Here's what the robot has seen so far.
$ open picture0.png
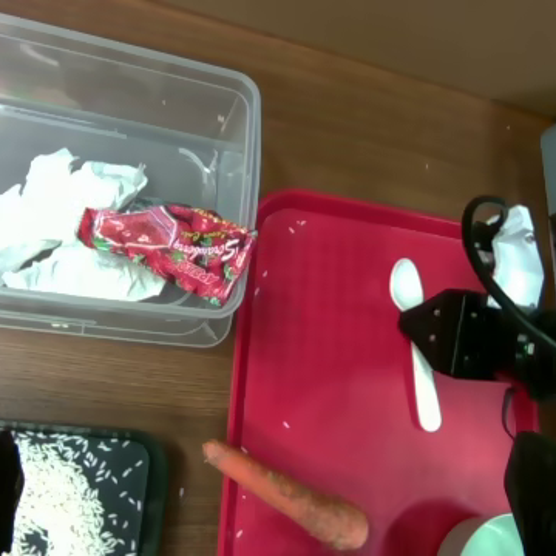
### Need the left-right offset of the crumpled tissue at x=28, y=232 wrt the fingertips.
Left: 17.5 cm.

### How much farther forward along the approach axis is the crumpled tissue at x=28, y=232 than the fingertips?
27.2 cm.

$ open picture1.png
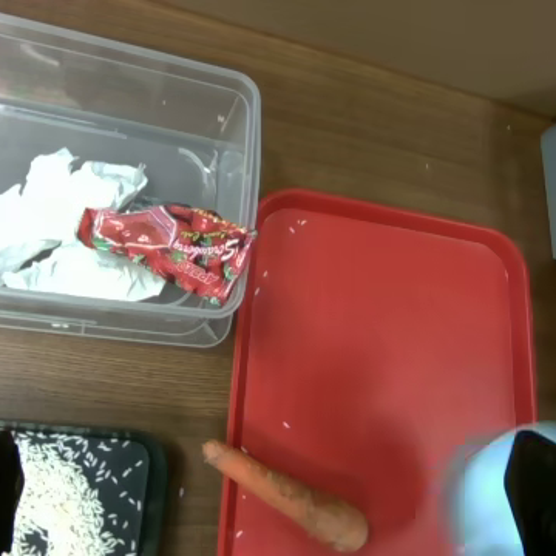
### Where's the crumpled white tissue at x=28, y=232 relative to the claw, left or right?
Left.

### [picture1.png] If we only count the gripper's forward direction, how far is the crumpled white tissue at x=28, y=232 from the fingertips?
27.2 cm.

